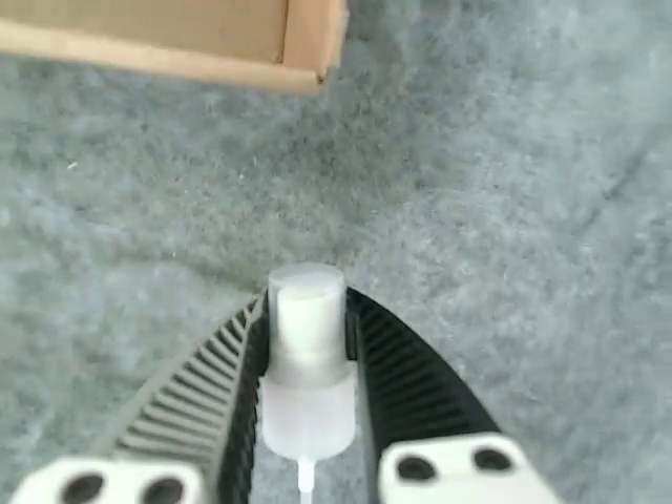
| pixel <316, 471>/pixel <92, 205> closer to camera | pixel <92, 205> |
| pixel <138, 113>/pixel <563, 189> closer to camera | pixel <138, 113> |
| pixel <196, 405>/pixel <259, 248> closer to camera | pixel <196, 405> |
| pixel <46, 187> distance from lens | 14 cm |
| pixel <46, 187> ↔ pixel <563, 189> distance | 17 cm |
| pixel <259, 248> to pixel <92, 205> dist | 5 cm |
